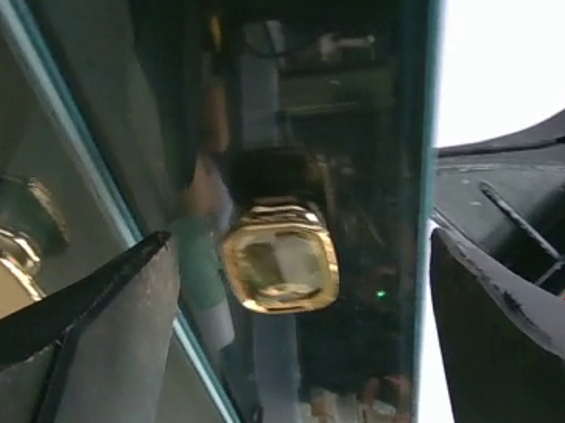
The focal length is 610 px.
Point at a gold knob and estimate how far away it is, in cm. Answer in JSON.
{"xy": [279, 252], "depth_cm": 14.9}
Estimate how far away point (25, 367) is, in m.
0.07
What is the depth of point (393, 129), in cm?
13.5
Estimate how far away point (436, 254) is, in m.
0.14
